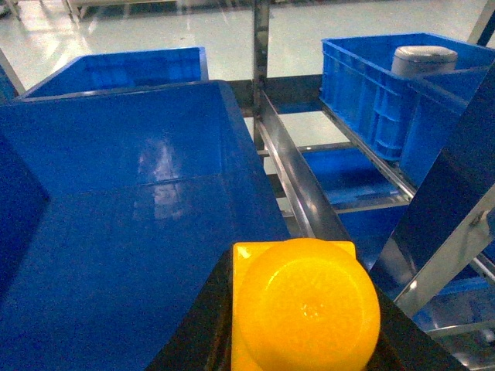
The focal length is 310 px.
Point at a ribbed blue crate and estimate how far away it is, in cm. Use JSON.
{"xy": [167, 66], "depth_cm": 84.7}
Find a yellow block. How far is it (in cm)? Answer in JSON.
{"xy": [306, 308], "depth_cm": 6.1}
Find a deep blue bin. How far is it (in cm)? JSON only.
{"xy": [129, 188], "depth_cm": 53.0}
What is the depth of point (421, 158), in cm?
52.9
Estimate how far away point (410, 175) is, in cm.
56.8
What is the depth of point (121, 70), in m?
0.838
